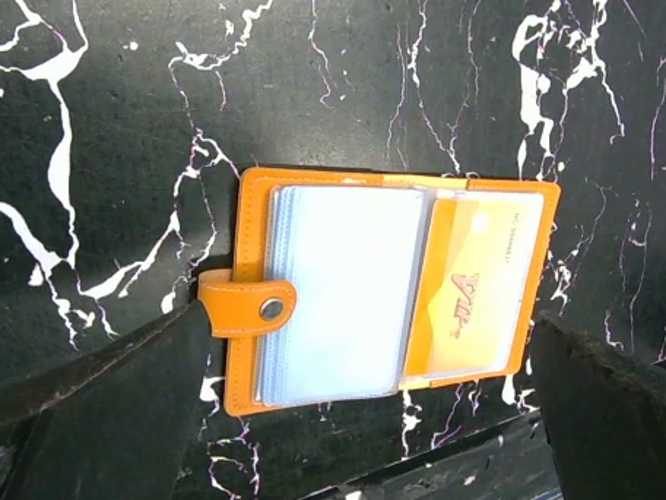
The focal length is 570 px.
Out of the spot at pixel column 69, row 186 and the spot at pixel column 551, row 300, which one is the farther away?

the spot at pixel column 551, row 300

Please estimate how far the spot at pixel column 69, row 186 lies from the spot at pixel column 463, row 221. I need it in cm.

15.5cm

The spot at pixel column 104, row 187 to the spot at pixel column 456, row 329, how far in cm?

16.3cm

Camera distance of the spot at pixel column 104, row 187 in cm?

19.7cm

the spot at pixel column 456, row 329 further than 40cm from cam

nope

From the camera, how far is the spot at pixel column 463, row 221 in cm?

25.0cm

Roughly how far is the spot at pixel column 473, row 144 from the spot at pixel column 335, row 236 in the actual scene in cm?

7.9cm

